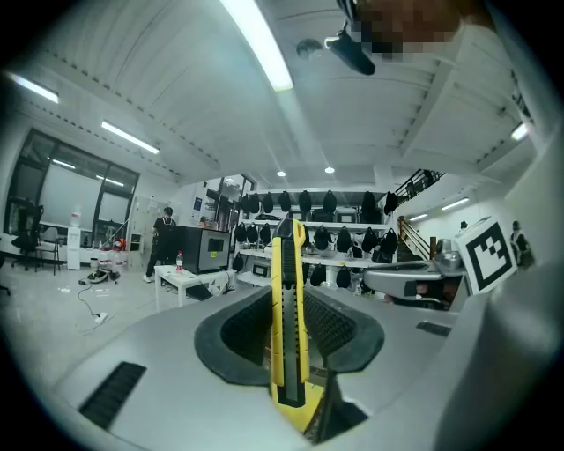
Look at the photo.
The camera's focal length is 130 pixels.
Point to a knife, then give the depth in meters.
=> 286,290, 0.10 metres
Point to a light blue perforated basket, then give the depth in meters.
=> not in this picture
